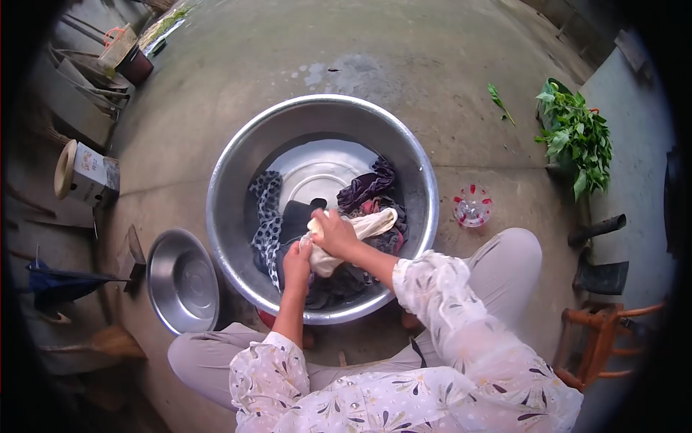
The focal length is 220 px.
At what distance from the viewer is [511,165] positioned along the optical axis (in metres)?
0.79

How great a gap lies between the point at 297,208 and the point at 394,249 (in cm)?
34.0

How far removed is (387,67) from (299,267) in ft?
3.28

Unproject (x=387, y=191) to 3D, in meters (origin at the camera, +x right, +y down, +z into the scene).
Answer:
(0.147, -0.041, 0.740)

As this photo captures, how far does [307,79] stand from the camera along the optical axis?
933 millimetres

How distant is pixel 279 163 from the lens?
0.79 meters

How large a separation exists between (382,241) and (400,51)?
1031mm

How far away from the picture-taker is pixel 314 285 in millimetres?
561

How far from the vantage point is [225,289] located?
681 mm

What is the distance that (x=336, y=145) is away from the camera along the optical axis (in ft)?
2.58

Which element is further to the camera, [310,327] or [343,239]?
[310,327]

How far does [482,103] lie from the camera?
868 millimetres

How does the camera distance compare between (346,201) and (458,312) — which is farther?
(346,201)

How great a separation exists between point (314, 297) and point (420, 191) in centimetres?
41.6

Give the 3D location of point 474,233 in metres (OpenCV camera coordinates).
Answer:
(0.493, 0.113, 0.732)

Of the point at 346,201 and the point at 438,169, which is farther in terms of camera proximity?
the point at 438,169

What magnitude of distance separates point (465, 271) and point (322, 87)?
93.1 cm

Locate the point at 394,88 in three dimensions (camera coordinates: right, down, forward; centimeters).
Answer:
(22.5, -51.9, 89.0)

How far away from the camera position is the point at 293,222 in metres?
0.70

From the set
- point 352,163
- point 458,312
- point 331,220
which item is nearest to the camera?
point 458,312

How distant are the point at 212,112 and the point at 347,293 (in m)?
1.03

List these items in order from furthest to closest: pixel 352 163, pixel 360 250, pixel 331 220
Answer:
pixel 352 163 > pixel 331 220 > pixel 360 250

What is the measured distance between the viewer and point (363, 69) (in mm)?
939
